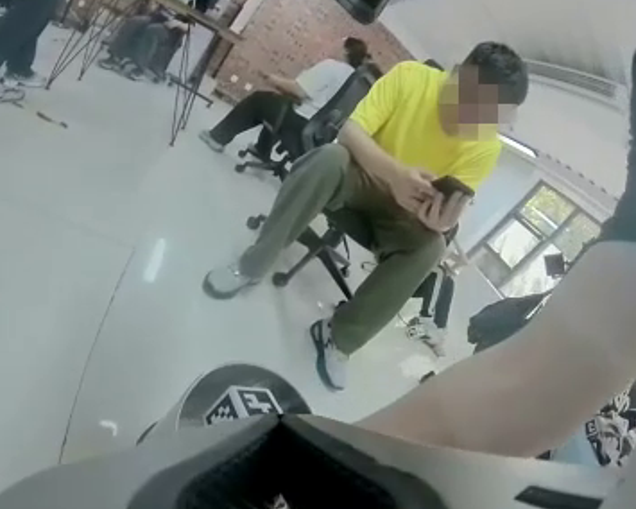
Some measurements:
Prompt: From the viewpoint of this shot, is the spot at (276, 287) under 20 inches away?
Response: Nope

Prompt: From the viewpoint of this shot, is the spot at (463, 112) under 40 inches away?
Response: Yep

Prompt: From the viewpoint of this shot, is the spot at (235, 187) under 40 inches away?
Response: Nope

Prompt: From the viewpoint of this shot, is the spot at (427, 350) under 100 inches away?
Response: Yep

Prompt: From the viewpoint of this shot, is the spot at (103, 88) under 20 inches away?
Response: Nope

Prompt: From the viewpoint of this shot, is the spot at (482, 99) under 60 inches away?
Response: Yep

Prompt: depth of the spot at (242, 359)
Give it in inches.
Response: 29.5 inches

